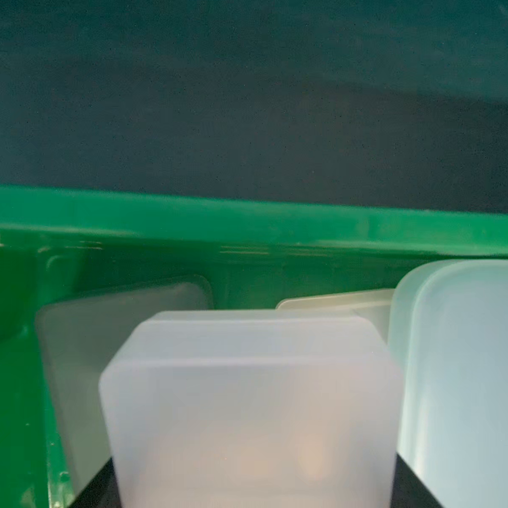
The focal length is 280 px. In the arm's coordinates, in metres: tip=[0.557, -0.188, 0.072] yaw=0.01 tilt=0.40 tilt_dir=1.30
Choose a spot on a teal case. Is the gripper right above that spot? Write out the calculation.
Teal case: at (486, 374)
Where the gripper would land: (252, 362)
Error right in the picture ≈ 0.090 m
Error up in the picture ≈ 0.008 m (measured parallel to the ground, though from here the point appears below the landing spot)
Picture right, in the arm's axes = (cos(yaw), sin(yaw)) = (cos(0.01), sin(0.01)) = (1.000, 0.010)
Picture up, in the arm's axes = (-sin(yaw), cos(yaw)) = (-0.010, 1.000)
Move = error right × picture right + error up × picture up = 0.090 × (1.000, 0.010) + 0.008 × (-0.010, 1.000) = (0.090, 0.009) m
Target = tip + move = (0.557, -0.188) + (0.090, 0.009) = (0.647, -0.179) m
Length of the move = √(0.090² + 0.009²) = 0.090 m
Lined up (within 0.02 m)? 0.090 ≥ 0.02, so no
